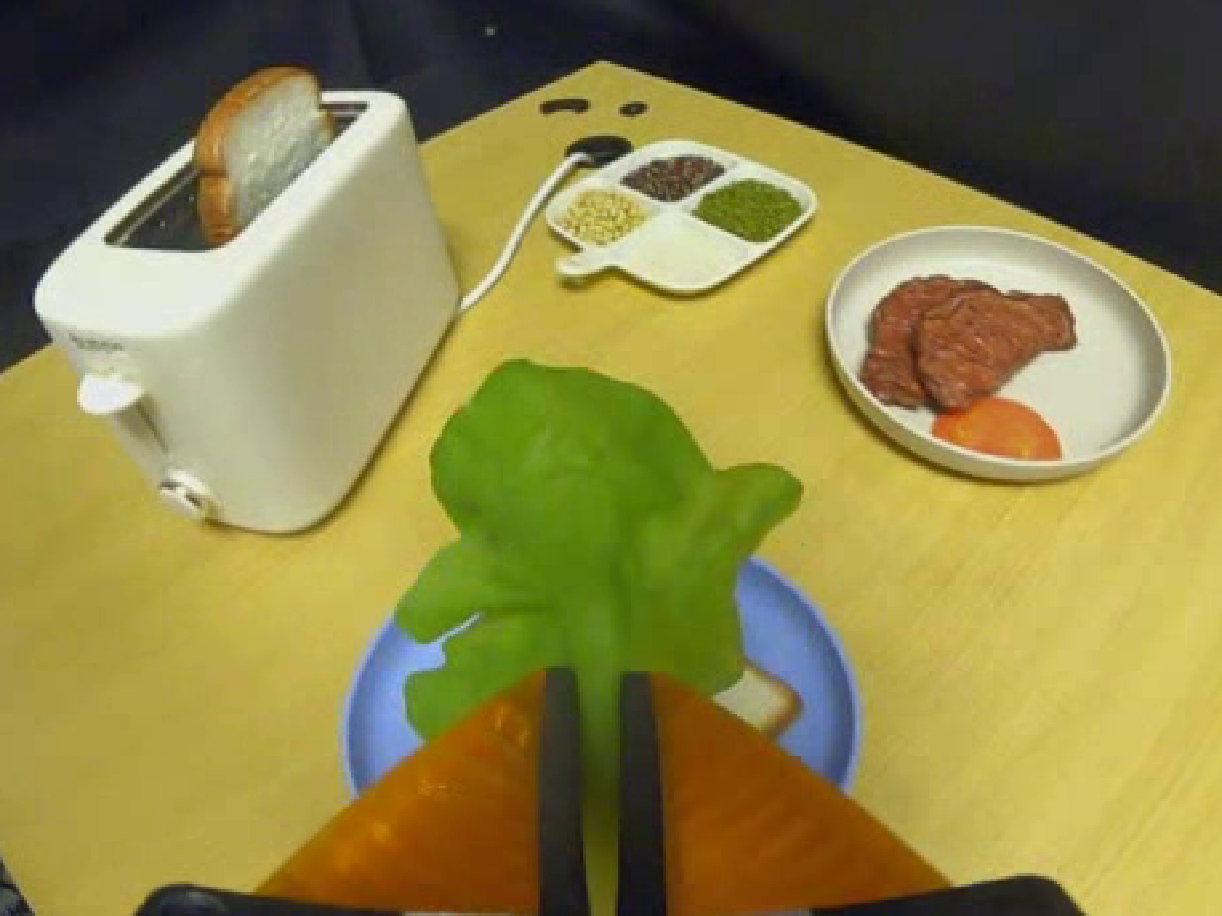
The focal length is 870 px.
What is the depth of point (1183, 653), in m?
0.31
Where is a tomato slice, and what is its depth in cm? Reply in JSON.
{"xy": [999, 430], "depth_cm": 41.8}
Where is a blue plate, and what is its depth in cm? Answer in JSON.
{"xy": [792, 656], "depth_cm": 32.8}
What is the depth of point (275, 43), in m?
0.97
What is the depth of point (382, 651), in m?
0.32
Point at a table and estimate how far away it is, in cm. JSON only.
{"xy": [1175, 685], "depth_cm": 30.1}
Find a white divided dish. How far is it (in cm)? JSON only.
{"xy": [682, 222], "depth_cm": 57.6}
